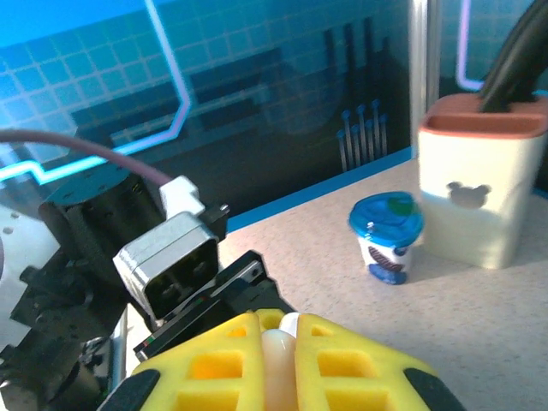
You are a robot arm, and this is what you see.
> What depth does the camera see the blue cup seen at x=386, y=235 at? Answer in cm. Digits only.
42.3
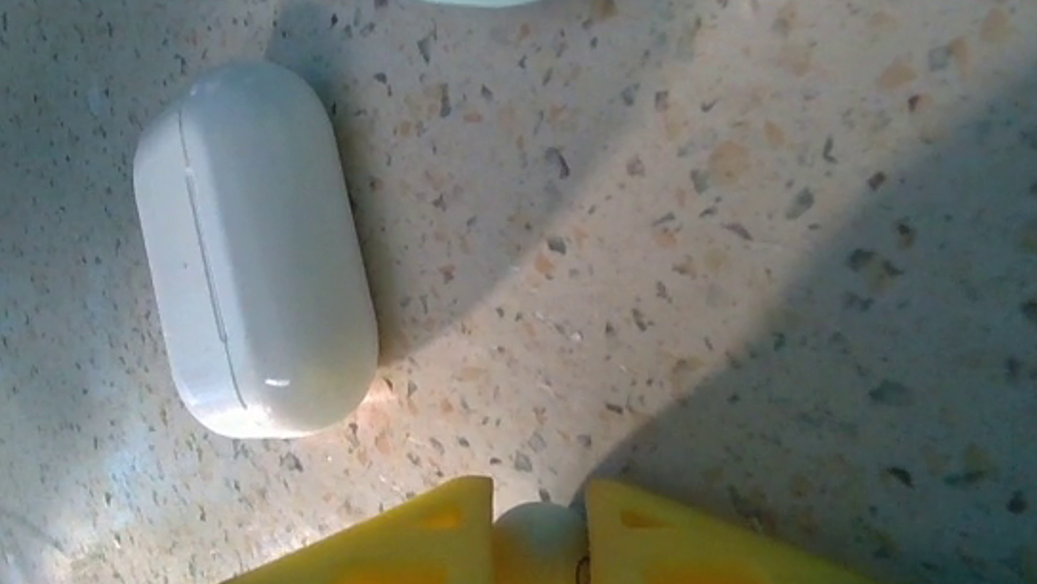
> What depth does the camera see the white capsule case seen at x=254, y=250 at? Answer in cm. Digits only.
10.7
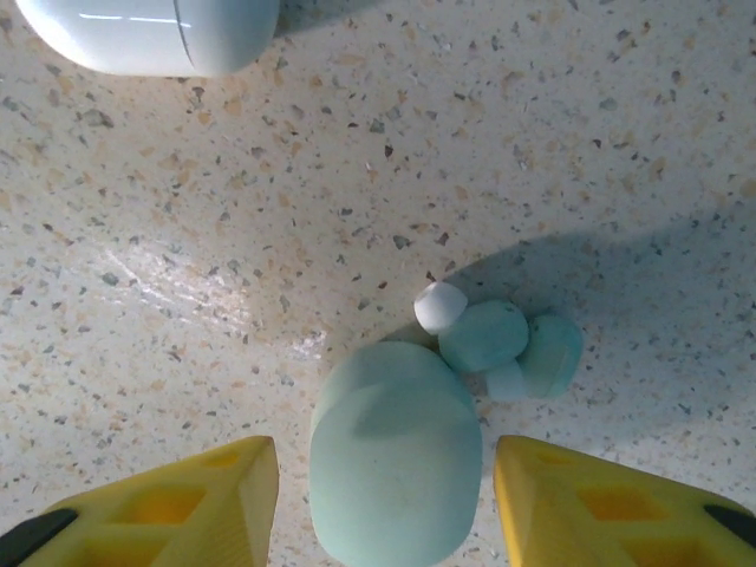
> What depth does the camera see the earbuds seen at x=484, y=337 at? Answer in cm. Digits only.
10.7
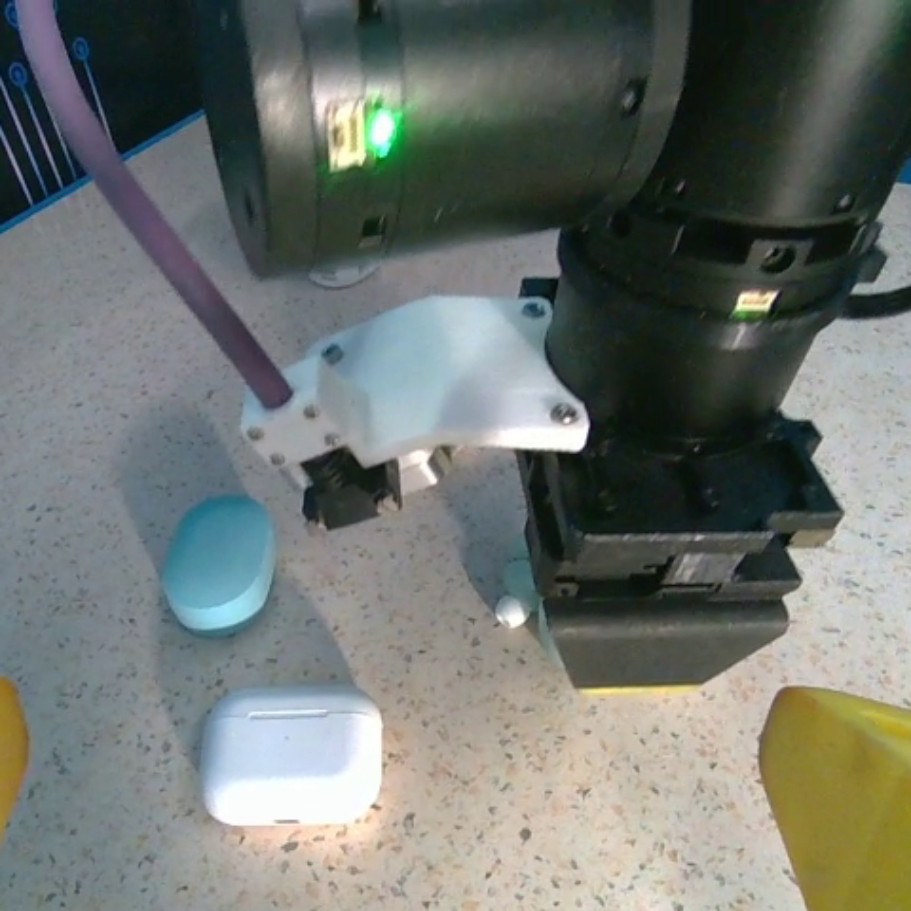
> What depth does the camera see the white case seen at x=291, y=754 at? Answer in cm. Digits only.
23.3
